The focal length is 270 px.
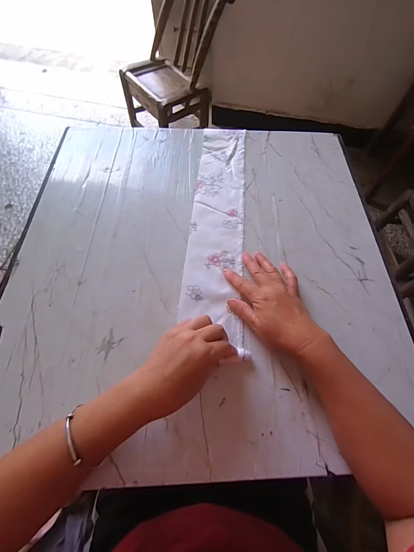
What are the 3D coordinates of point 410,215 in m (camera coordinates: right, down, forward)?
(0.738, -0.223, 0.896)

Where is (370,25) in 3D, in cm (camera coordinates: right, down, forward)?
(71.8, -109.8, 102.7)

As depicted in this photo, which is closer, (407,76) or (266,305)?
(266,305)

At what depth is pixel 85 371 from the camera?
1.199 feet

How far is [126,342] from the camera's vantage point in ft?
1.254

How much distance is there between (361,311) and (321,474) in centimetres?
21.7

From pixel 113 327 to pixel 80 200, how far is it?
0.817 feet

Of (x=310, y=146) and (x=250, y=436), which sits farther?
(x=310, y=146)

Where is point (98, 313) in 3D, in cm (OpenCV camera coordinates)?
(-15.2, 5.0, 39.8)

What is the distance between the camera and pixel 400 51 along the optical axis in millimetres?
1035

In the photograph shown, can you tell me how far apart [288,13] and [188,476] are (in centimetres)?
163.4

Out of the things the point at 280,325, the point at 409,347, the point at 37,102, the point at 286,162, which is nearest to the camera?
the point at 280,325

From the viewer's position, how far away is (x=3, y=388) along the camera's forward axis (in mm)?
361

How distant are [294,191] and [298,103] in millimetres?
1211

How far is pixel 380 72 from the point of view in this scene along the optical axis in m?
1.123

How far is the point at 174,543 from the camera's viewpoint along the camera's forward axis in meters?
0.373

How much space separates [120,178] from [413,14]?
4.587 ft

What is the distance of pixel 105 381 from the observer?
0.359 meters

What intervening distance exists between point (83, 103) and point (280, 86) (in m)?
1.173

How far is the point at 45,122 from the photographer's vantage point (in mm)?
1497

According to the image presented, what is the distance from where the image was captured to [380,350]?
37.4 cm

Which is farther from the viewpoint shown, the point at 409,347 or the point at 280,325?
the point at 409,347

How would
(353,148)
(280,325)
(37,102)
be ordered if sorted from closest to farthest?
(280,325) < (353,148) < (37,102)
